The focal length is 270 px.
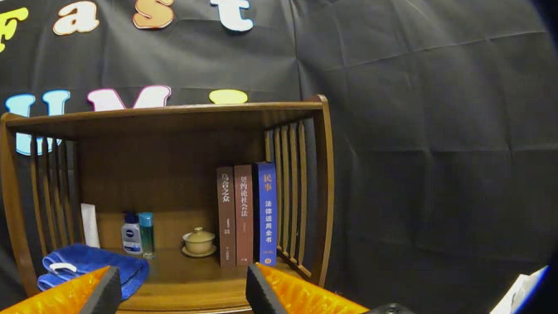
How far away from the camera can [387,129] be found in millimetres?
957

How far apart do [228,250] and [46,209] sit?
420 mm

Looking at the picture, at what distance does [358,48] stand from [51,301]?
4.093 ft

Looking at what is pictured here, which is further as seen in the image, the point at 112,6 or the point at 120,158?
the point at 112,6

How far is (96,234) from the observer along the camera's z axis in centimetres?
54.7

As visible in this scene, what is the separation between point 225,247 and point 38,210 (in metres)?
0.417

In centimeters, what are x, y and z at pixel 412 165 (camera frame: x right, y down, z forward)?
(48.0, 3.2, 87.2)

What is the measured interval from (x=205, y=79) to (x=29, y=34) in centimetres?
95.0

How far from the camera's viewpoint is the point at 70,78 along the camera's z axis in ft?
2.820

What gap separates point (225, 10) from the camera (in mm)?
1199

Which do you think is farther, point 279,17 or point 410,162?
point 279,17

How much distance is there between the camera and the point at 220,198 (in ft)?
1.878

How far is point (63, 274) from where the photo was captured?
1.096 feet

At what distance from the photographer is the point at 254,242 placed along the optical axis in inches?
23.63

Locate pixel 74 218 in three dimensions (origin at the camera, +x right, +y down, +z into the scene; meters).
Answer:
(-0.508, 0.190, 0.533)

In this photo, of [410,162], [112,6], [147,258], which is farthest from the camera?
[112,6]

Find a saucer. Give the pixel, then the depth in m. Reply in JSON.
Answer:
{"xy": [199, 253], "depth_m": 0.616}

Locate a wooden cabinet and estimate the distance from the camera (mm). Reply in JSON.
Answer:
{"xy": [180, 310], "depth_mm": 374}

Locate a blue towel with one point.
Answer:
[93, 265]

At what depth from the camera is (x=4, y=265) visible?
0.663m
